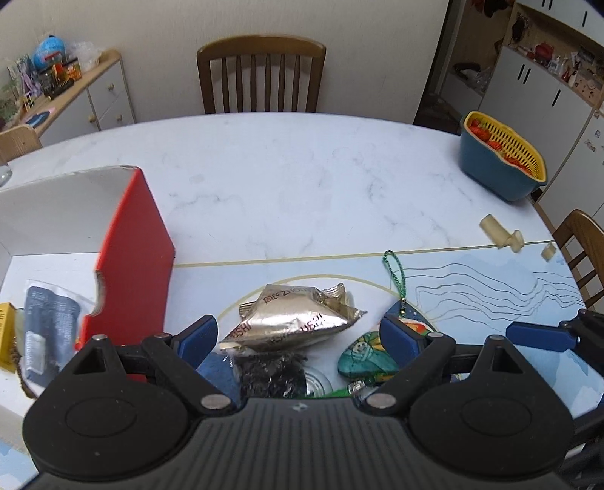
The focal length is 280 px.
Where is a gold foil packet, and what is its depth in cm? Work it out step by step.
Location: (292, 321)
Edge pixels: (241, 317), (359, 318)
Apparent size = √((359 - 241)² + (318 - 317)²) = 118 px
Actual size ≈ 8.2 cm
Distance from the camera = focal length · actual size / apparent size = 280 · 8.2 / 118 = 19.5 cm
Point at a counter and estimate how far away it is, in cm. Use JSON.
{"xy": [287, 177], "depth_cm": 35.0}
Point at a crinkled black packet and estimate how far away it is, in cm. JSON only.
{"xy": [271, 373], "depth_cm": 17.4}
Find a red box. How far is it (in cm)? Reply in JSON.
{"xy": [133, 260], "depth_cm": 17.7}
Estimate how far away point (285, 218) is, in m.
0.310
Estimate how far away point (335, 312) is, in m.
0.182
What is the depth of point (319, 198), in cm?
33.2
